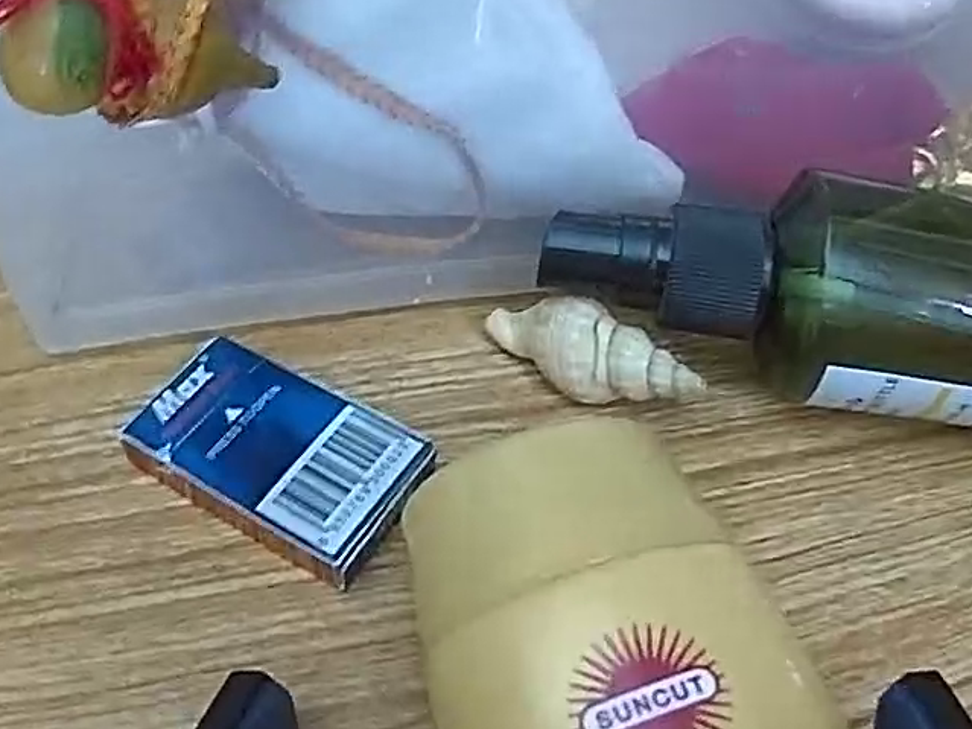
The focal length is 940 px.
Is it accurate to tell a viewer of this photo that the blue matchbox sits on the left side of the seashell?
yes

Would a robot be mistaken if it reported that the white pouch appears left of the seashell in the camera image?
no

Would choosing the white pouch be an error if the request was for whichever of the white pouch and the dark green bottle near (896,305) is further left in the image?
no

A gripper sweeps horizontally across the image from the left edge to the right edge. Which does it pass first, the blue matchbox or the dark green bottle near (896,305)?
the blue matchbox

